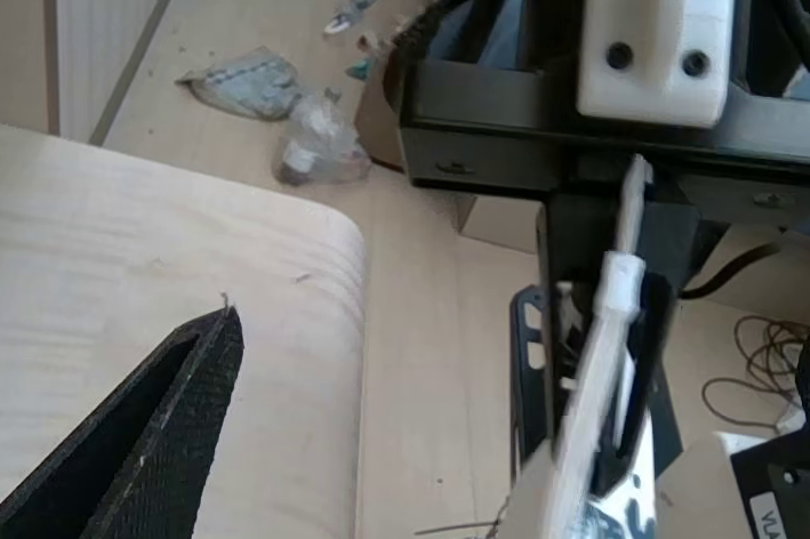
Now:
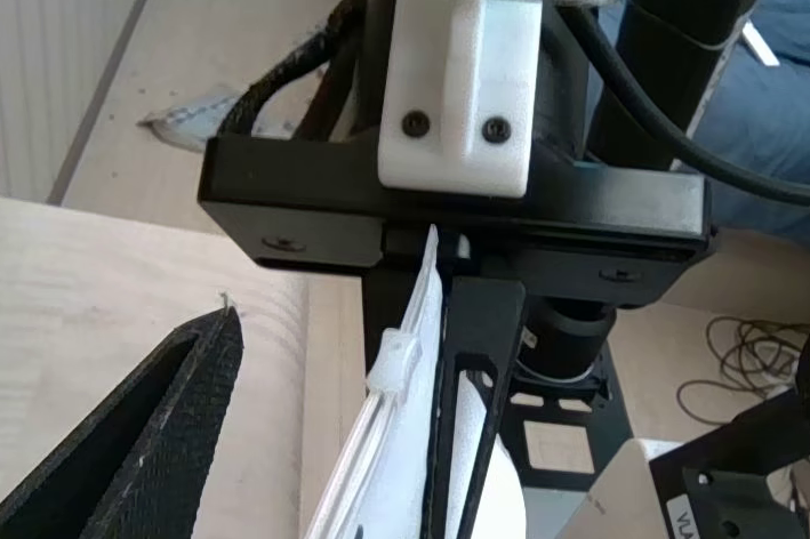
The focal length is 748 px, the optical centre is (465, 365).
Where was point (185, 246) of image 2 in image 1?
[249, 201]
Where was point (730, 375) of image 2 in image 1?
[757, 375]
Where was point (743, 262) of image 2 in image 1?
[778, 261]
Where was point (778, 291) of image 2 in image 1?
out of view
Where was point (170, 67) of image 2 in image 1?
[211, 27]
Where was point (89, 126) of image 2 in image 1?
[128, 81]
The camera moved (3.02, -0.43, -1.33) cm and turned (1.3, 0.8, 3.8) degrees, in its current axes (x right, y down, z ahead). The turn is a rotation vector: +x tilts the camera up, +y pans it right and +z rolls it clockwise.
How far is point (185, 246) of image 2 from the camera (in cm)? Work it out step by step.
Match in image 1: (249, 201)
Lens distortion: small
Without the rotation = (249, 201) rotated by (-1.3, -0.8, -3.8) degrees = (229, 233)
Shift in x = 229 - 185 = 44 px
Pixels from centre = 229 - 465 = -236 px
Depth = (focal length * move right - pixels from centre * move ahead) / shift = (748 * 3.02 - (-236) * (-1.33)) / 44 = (2258.96 - 313.88) / 44 = 1945.08 / 44 = 44.2 cm
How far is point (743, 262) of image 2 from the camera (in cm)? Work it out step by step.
Match in image 1: (778, 261)
Lens distortion: small
Without the rotation = (778, 261) rotated by (-1.3, -0.8, -3.8) degrees = (758, 259)
Shift in x = 758 - 743 = 15 px
Pixels from centre = 758 - 465 = 293 px
Depth = (focal length * move right - pixels from centre * move ahead) / shift = (748 * 3.02 - 293 * (-1.33)) / 15 = (2258.96 - (-389.69)) / 15 = 2648.65 / 15 = 176.6 cm
